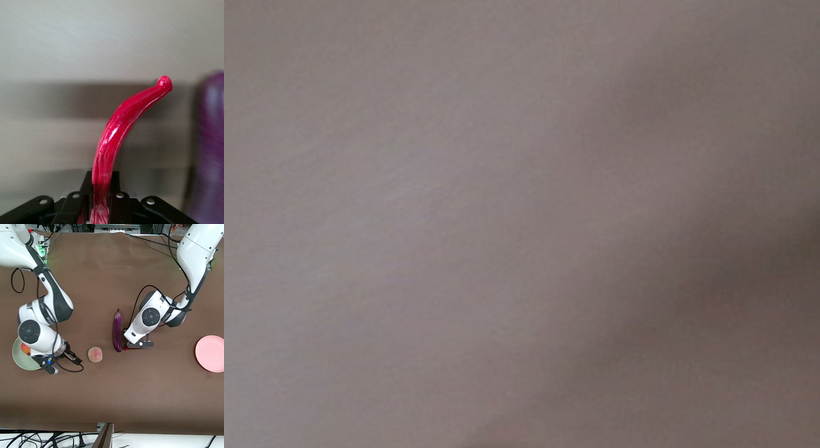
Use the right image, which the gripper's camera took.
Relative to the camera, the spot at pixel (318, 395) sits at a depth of 11.6in.
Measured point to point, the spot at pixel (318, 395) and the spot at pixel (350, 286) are 1.7in apart.
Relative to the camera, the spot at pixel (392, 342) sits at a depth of 11.3in.
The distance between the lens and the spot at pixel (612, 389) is 10.8in.
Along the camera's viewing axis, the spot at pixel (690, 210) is 10.3in out.
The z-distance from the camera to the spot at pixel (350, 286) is 11.3in.
